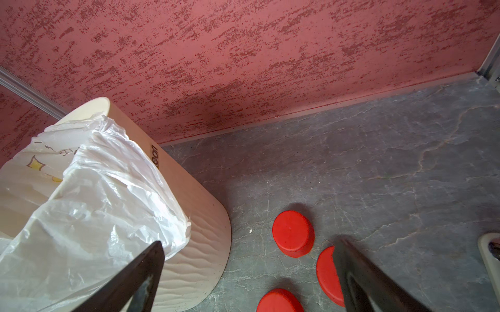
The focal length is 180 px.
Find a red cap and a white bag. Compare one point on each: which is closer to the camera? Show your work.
Red cap: pixel (292, 226), depth ~ 30.2 cm
White bag: pixel (112, 208), depth ~ 14.9 cm
Compare the depths: 14.9 < 30.2
Closer: white bag
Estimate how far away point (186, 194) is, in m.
0.27
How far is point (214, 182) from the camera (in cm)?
47.7
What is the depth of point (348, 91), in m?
0.43
